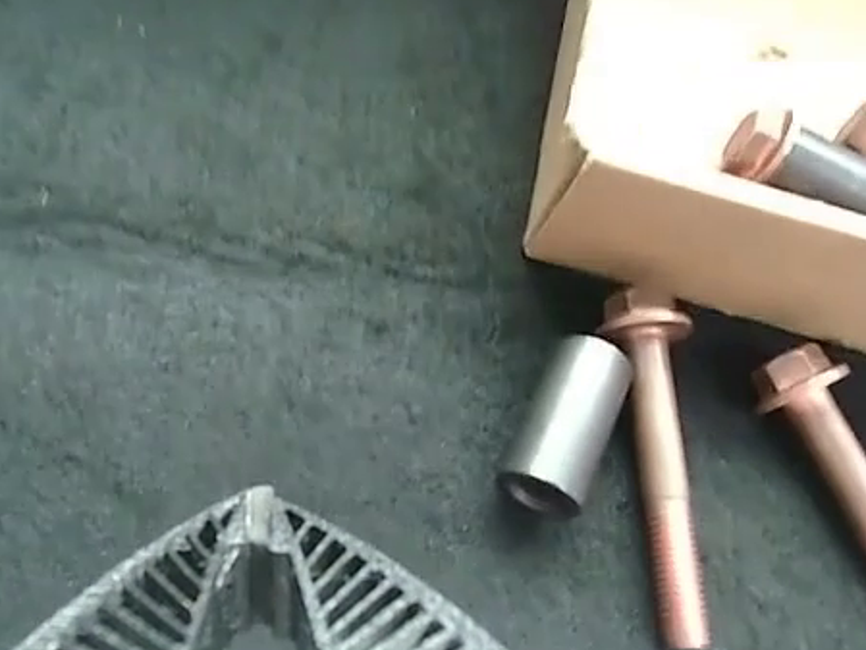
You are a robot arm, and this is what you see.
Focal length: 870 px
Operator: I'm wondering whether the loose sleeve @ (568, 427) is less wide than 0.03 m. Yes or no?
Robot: yes
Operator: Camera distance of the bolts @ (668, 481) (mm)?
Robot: Approximately 182 mm.
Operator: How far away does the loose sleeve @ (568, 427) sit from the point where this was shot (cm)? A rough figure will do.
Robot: About 18 cm from the camera.
